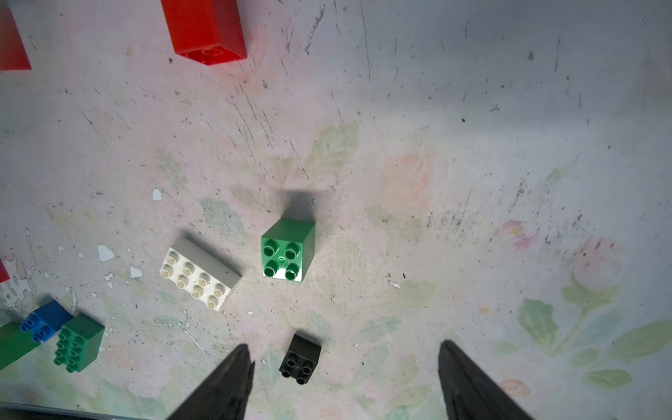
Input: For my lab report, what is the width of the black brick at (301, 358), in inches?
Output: ~1.2 in
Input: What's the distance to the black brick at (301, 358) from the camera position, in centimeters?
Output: ~23.0 cm
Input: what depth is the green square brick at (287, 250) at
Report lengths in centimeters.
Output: ~16.9 cm
